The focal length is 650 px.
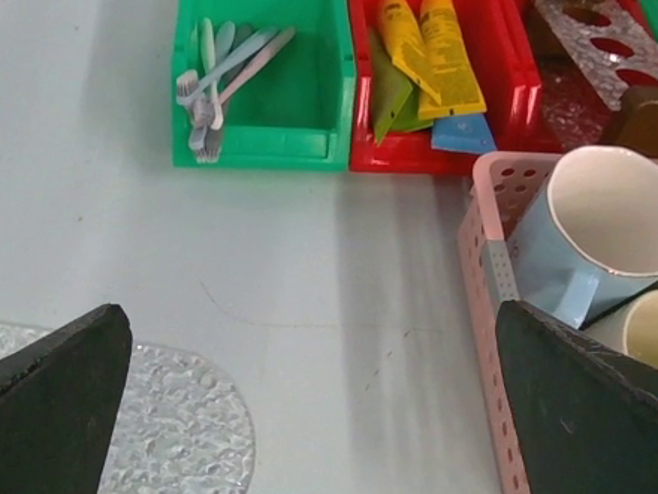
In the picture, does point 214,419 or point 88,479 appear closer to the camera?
point 88,479

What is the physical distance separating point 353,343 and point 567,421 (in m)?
0.31

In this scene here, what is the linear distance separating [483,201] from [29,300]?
28.5 cm

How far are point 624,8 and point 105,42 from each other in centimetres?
42.3

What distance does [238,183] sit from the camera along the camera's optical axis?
1.532 feet

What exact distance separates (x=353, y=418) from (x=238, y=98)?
0.868ft

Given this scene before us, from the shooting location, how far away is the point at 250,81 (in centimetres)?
51.7

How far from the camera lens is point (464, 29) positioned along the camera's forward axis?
20.51 inches

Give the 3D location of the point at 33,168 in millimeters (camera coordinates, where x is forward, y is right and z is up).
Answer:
(448, -209, 56)

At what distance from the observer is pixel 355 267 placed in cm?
44.5

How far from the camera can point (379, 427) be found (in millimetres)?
388

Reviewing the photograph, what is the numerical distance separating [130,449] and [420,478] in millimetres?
167

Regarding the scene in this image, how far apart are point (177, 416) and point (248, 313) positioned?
3.11 inches

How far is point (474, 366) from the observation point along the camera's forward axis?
0.42 metres

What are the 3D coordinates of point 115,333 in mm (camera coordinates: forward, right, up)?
(140, -47, -19)

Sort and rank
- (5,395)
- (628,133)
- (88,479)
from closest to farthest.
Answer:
(5,395) → (88,479) → (628,133)

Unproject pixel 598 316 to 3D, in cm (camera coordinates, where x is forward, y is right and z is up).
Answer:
(36.8, 15.3, -3.9)

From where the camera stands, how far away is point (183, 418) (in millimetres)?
373

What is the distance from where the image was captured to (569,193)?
0.37 m

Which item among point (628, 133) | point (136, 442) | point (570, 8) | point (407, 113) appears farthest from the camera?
point (570, 8)

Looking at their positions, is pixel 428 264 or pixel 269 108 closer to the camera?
pixel 428 264

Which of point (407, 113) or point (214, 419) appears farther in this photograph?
point (407, 113)

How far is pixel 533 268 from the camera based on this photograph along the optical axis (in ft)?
1.21
